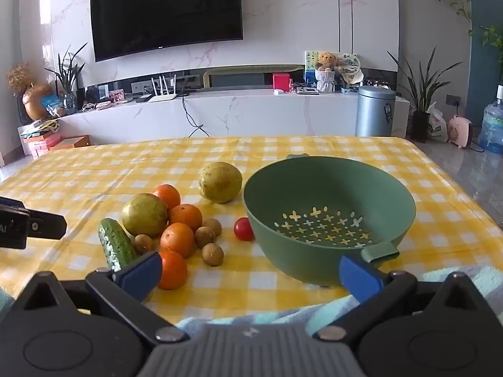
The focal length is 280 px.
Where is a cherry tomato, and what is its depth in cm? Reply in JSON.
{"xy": [242, 229], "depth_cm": 34.7}
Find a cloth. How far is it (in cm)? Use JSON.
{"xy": [85, 184], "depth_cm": 51.7}
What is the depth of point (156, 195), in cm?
39.0
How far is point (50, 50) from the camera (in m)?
1.771
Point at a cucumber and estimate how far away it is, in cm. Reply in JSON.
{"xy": [120, 252], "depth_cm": 28.3}
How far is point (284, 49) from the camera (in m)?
1.799
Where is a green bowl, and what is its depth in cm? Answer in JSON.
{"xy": [316, 209], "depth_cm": 39.3}
